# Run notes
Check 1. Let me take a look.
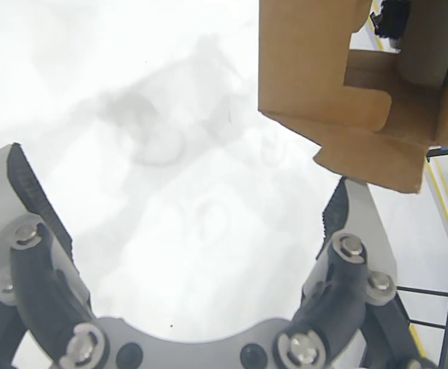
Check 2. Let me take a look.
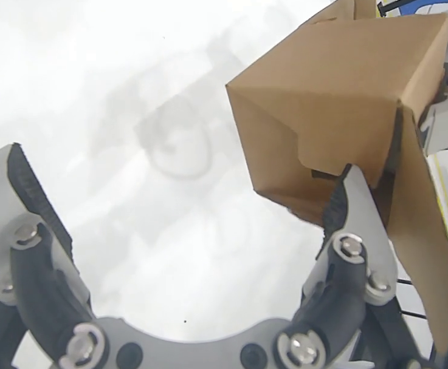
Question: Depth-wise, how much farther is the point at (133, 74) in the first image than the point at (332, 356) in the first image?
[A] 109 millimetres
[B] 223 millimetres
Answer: [B] 223 millimetres

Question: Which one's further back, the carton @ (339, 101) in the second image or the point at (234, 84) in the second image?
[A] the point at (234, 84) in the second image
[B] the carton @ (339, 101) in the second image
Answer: [A] the point at (234, 84) in the second image

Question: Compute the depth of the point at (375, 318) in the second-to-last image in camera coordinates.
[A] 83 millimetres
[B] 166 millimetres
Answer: [A] 83 millimetres

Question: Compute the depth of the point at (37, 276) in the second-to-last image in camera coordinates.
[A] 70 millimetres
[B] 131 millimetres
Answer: [A] 70 millimetres

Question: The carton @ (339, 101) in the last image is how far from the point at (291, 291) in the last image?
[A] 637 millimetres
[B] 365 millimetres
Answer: [B] 365 millimetres

